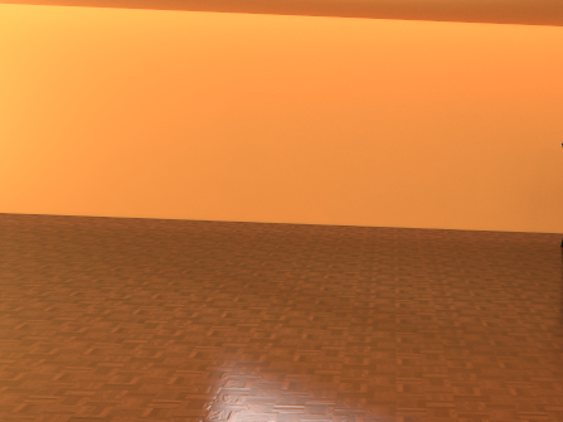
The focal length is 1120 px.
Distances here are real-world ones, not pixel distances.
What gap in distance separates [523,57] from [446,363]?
515 cm

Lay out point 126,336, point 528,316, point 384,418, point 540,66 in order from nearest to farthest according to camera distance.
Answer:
point 384,418, point 126,336, point 528,316, point 540,66

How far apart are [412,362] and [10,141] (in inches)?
232

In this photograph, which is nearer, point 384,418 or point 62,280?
point 384,418

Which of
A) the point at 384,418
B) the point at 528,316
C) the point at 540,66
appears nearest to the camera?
the point at 384,418

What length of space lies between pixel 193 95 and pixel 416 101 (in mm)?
1867

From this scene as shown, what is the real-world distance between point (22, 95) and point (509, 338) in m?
5.75

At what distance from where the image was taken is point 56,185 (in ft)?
31.6

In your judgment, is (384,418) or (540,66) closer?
(384,418)

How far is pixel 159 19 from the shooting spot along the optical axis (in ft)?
30.9

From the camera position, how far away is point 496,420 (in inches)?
148

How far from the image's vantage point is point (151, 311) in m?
5.55

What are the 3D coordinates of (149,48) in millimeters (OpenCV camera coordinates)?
(-1097, -1361, 9457)

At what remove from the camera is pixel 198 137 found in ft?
31.1

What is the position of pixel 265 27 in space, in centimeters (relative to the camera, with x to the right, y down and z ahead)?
(-14, -154, 934)

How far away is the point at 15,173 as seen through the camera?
9669 millimetres

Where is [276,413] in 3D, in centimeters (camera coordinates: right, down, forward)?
(-1, 68, 383)

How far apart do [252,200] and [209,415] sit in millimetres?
5742

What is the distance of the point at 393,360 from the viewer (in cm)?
460

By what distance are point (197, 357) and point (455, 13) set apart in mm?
4153

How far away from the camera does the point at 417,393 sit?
410 centimetres

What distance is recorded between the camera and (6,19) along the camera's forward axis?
955cm
